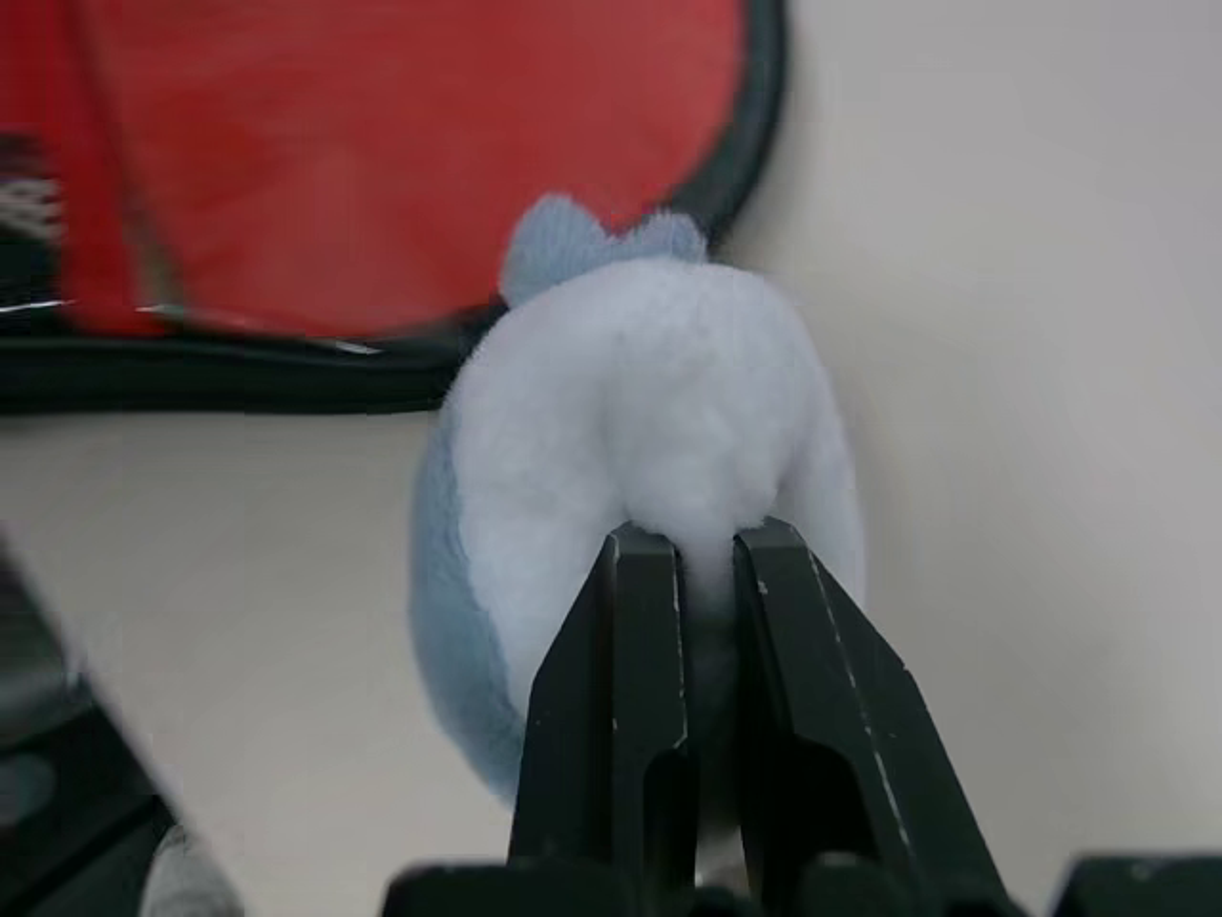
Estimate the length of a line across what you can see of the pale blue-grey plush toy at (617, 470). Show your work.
Actual size ≈ 6.0 cm
Opposite edges: (413, 534), (834, 403)
Size in the image = sqrt((834 - 413)^2 + (534 - 403)^2) = 441 px
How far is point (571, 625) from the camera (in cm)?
7.4
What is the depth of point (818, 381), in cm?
10.2
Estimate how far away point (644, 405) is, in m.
0.091
